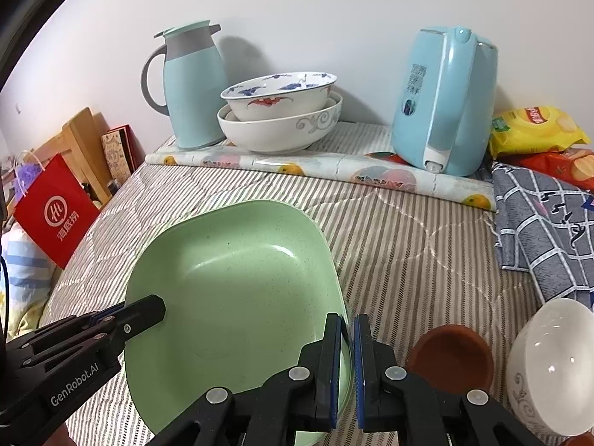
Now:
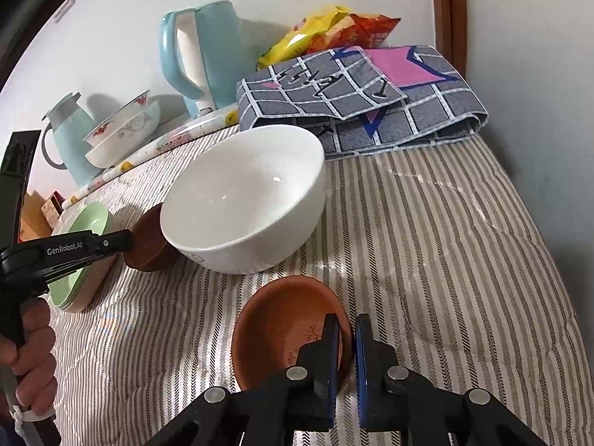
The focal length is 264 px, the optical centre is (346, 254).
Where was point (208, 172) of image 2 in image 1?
[537, 331]
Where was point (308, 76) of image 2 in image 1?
[565, 214]
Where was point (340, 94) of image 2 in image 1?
[584, 253]
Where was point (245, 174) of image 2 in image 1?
[550, 336]
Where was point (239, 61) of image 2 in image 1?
[486, 129]
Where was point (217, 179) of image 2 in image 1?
[537, 337]
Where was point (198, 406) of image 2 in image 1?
on the gripper
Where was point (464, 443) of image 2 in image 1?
on the gripper
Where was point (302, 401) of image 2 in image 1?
on the gripper
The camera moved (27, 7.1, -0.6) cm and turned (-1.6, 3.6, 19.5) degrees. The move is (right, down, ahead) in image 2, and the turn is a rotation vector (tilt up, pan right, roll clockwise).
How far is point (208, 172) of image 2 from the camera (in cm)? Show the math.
Match in image 1: (537, 331)
Lens distortion: too large to triangulate
Depth ≈ 18.7 cm
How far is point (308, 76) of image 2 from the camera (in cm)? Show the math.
Match in image 1: (565, 214)
Lens distortion: too large to triangulate
Depth ≈ 26.3 cm
